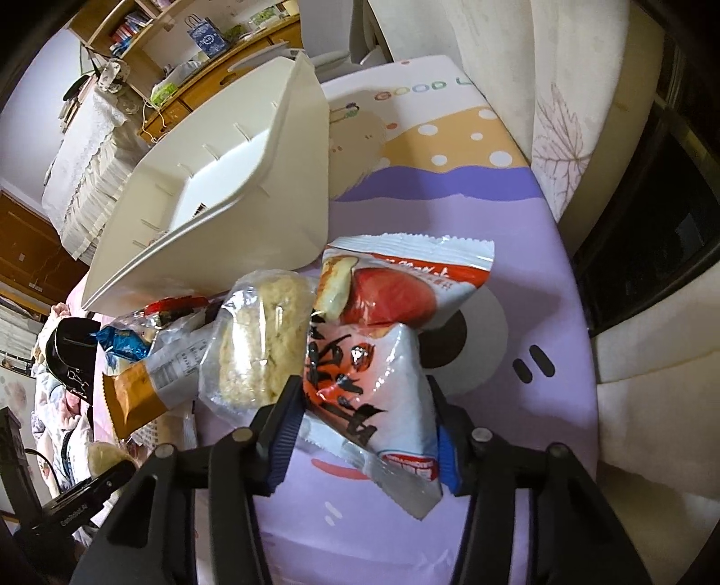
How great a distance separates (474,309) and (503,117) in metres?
0.172

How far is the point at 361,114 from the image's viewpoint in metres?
0.236

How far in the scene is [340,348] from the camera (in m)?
0.104

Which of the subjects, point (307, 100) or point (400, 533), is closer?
point (400, 533)

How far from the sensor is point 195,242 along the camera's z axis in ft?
0.436

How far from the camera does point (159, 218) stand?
0.325 meters

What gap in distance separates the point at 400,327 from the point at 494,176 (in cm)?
14.4

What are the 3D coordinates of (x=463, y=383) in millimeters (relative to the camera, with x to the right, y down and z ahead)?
(54, 39, 134)

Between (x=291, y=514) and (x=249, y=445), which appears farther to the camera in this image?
(x=291, y=514)

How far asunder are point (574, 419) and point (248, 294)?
0.203 meters

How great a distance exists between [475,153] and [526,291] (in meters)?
0.116

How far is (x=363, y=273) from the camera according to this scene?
0.107 m

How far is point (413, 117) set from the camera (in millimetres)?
208

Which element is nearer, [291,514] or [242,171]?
[291,514]

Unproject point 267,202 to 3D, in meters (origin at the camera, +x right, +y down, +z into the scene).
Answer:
(-0.046, -0.053, 0.122)

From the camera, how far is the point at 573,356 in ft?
0.376

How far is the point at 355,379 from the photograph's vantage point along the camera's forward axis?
9.9 centimetres
